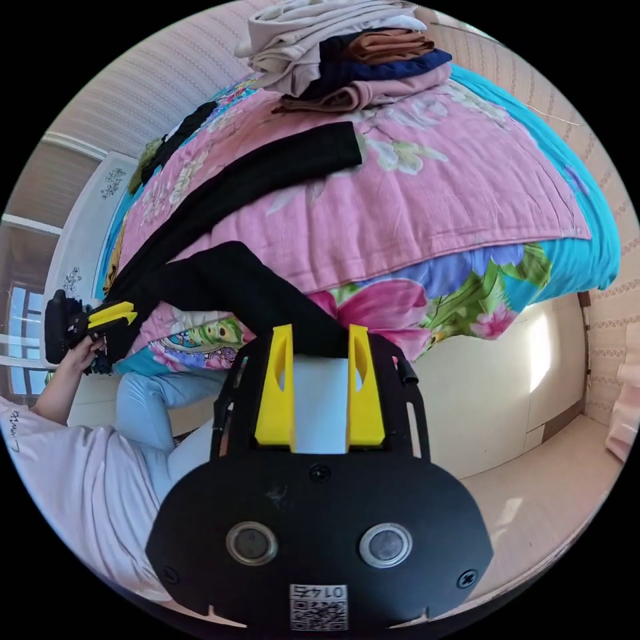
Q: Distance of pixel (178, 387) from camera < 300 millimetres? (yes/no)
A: no
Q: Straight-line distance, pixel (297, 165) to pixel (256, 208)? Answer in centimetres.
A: 8.2 centimetres
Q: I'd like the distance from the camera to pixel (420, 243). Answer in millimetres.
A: 163 millimetres
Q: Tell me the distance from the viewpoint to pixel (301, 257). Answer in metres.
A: 0.210 metres
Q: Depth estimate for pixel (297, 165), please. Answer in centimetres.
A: 19.5 centimetres
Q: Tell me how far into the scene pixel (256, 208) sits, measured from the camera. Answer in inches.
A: 8.9 inches
